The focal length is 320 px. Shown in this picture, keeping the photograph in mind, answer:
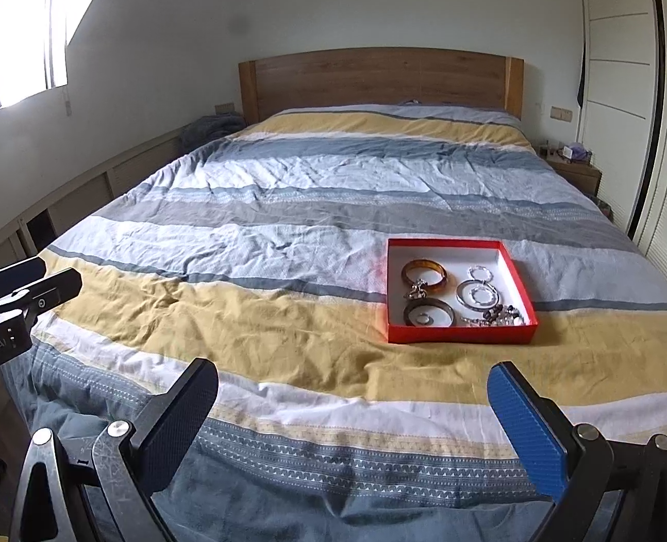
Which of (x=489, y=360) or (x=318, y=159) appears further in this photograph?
(x=318, y=159)

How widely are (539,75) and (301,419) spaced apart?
2263mm

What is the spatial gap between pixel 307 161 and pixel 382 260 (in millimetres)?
716

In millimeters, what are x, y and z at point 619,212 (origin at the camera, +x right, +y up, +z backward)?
(1556, 325, -1187)

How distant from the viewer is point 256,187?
35.57 inches

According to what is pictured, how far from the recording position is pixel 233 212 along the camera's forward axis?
2.565ft

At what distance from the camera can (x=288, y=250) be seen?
603 millimetres

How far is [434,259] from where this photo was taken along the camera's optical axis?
1.761ft

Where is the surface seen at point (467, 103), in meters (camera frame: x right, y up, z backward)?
(0.815, 1.038, -1.643)

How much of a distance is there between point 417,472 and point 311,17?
2277 mm

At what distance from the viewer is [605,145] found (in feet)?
4.144

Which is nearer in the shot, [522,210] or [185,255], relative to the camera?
[185,255]

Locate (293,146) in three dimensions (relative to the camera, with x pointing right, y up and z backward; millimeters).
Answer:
(-186, 562, -1354)

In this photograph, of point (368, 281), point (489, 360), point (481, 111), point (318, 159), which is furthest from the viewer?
point (481, 111)

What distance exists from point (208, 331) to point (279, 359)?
128 millimetres

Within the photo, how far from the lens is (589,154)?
4.680 ft

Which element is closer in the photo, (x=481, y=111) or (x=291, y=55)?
(x=481, y=111)

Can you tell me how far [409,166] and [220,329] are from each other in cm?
83.6

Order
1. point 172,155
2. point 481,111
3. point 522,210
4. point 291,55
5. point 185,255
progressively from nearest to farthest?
point 185,255 < point 522,210 < point 481,111 < point 291,55 < point 172,155

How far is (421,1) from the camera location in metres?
1.381

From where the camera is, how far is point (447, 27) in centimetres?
144.0

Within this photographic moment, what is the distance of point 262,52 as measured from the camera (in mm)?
1763

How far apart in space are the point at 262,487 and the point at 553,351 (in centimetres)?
38.3
